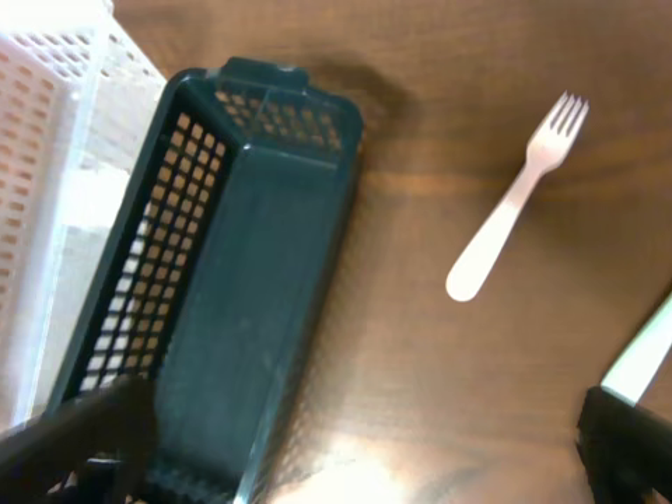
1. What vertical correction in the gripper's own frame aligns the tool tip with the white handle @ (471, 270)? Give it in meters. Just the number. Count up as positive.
-0.071
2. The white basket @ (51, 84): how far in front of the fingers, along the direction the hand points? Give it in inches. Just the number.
13.0
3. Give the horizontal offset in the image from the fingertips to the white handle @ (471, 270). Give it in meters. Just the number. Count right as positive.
0.073
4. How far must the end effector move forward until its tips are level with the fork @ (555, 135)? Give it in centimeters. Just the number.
25.2
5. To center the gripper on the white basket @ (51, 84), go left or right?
left
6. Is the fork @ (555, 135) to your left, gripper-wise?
no
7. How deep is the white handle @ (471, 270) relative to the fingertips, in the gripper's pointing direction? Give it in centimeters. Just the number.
20.7
